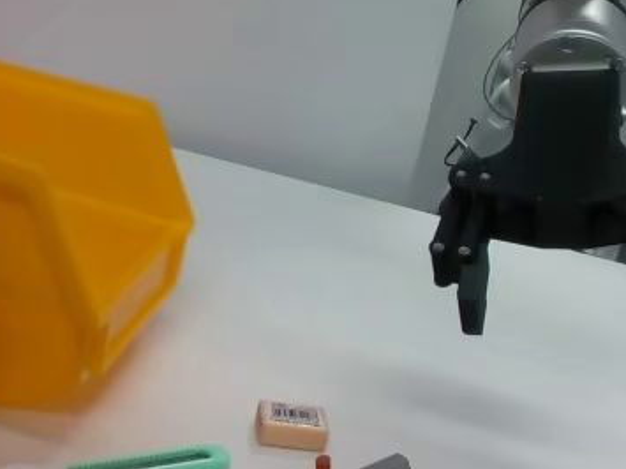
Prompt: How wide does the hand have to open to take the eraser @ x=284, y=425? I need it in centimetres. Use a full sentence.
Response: A grasp on the eraser @ x=284, y=425 requires a jaw opening of about 2.1 centimetres.

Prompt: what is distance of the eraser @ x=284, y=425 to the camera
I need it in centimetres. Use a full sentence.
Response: From the viewpoint of this photo, the eraser @ x=284, y=425 is 49.3 centimetres away.

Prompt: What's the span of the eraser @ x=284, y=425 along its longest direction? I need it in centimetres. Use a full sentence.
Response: The estimate for the length of the eraser @ x=284, y=425 is 3.5 centimetres.

